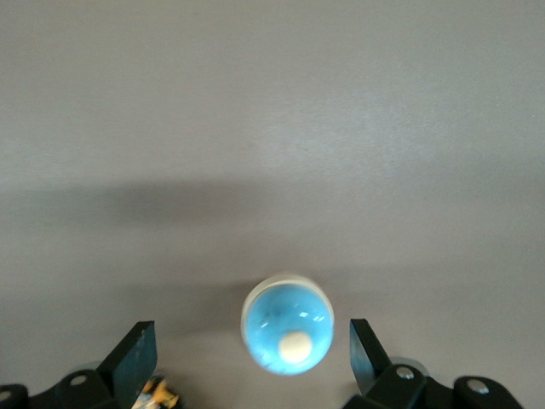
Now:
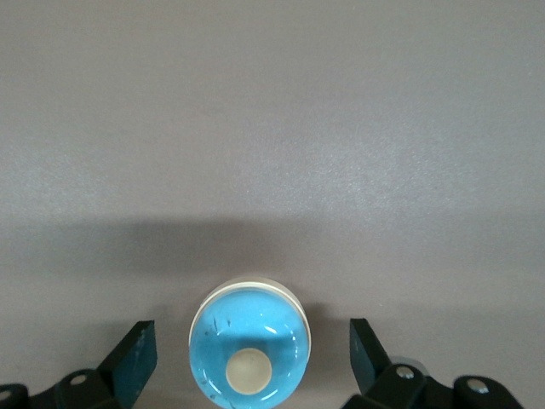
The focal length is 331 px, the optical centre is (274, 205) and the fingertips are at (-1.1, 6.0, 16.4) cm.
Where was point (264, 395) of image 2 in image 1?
[305, 361]
